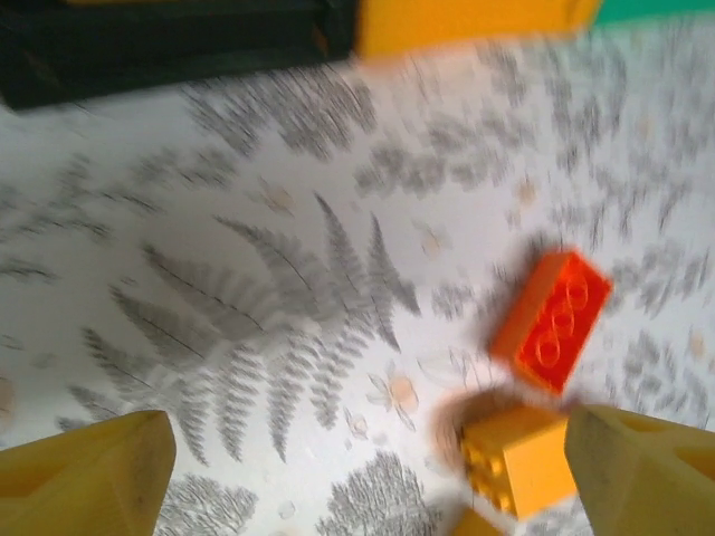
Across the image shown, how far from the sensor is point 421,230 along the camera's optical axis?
20.7 centimetres

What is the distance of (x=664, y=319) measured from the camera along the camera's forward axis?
0.253 meters

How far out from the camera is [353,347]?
192 millimetres

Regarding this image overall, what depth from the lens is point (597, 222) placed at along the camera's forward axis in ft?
0.793

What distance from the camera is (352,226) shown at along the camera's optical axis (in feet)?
0.643

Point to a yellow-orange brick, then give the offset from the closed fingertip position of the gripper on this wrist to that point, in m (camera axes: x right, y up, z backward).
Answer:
(520,458), offset (0.064, -0.045, -0.086)

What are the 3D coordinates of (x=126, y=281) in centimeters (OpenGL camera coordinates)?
(-9.0, -0.5, -16.5)

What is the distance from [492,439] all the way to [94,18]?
212 millimetres

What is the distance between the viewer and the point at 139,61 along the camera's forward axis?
0.140 meters

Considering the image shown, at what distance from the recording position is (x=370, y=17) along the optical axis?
15.8cm

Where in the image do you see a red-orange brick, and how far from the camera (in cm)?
(553, 318), 20.2 cm

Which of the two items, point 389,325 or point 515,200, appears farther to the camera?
point 515,200

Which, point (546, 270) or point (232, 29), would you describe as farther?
point (546, 270)

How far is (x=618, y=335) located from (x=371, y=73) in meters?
0.193

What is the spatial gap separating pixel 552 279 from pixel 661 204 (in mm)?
113

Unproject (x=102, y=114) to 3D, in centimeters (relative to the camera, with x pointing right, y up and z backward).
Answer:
(-10.0, 6.0, -16.6)

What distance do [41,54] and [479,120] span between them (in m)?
0.181

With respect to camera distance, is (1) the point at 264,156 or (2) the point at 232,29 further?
(1) the point at 264,156

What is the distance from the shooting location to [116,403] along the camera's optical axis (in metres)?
0.162
